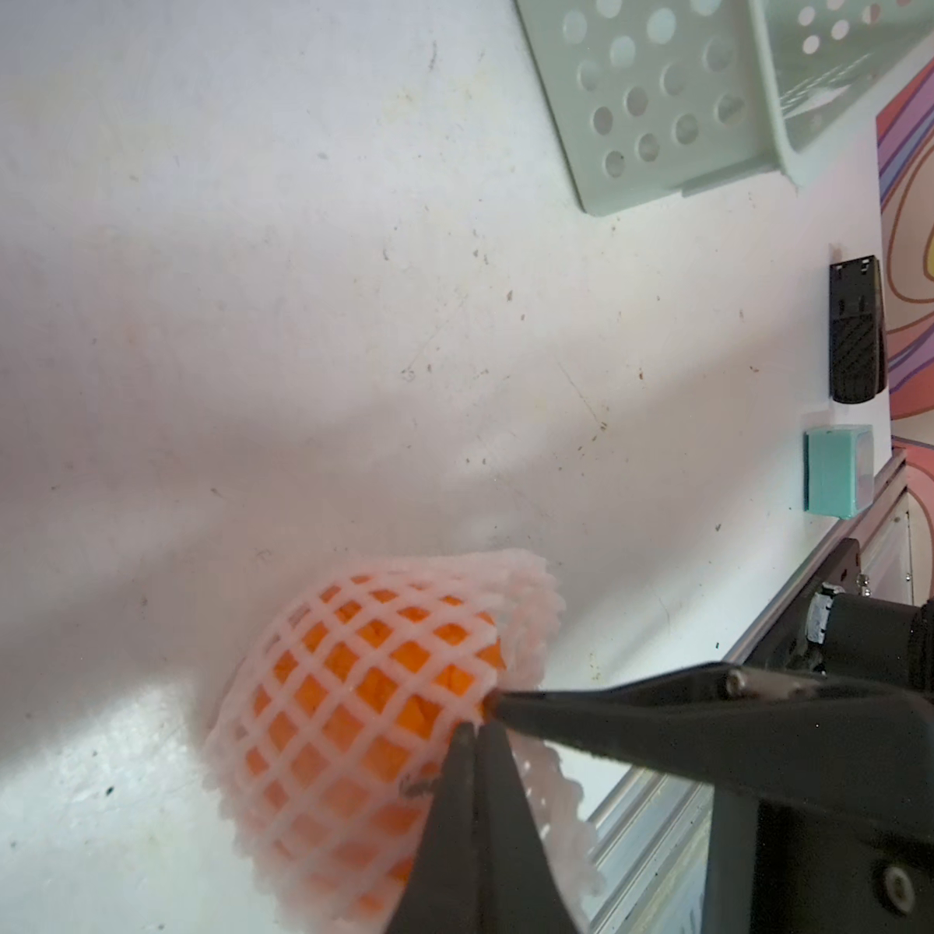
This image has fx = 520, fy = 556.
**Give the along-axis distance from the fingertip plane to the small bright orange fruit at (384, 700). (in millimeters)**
Measured along the approach axis, the fingertips are short of the small bright orange fruit at (384, 700) by 12 mm.

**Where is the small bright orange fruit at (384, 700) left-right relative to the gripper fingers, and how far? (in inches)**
I need to move sideways to line up with the small bright orange fruit at (384, 700), and the move is 0.7 in to the left.

